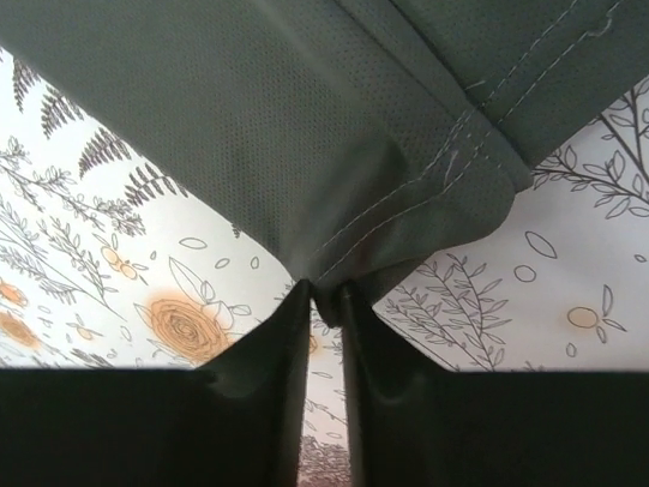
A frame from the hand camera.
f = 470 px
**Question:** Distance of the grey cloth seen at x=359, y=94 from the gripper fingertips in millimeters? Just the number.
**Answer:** 63

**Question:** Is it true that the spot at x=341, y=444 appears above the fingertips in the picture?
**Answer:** no

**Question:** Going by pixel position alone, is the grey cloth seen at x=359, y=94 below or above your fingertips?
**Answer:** above

